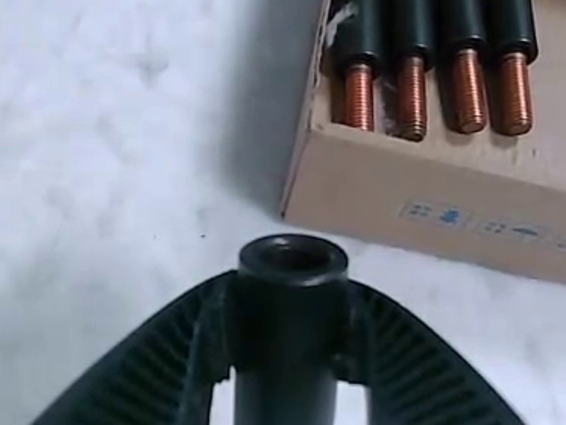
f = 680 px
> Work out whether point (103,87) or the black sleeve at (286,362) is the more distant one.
Point (103,87).
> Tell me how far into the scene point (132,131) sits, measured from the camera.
22.5 centimeters.
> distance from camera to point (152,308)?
19.7 centimeters.
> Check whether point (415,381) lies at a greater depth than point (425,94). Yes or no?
No.
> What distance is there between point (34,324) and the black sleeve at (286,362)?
9.7 centimeters.
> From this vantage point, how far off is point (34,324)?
19.2 centimeters.
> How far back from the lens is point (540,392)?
19.7 centimeters.
